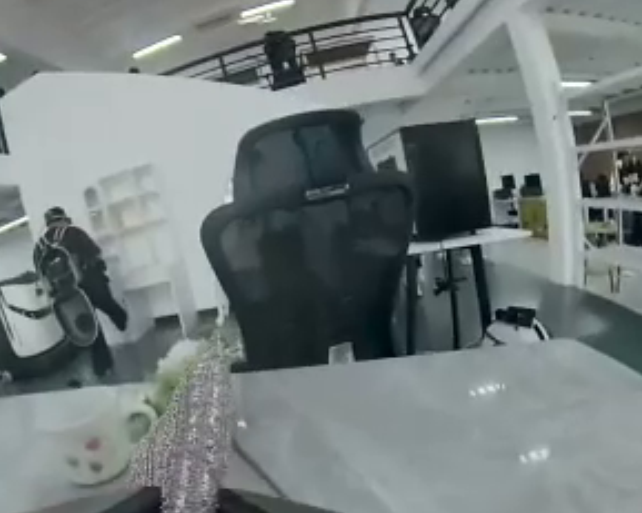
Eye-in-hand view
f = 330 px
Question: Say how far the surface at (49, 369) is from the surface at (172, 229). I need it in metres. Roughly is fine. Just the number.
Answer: 2.01

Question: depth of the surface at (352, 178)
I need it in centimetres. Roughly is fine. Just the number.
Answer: 75

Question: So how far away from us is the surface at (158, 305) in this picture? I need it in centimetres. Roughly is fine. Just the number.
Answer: 344

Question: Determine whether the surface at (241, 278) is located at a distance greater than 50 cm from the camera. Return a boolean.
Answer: true

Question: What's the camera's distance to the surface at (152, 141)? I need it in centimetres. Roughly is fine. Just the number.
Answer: 337

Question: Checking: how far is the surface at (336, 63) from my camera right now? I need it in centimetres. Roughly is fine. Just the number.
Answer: 479

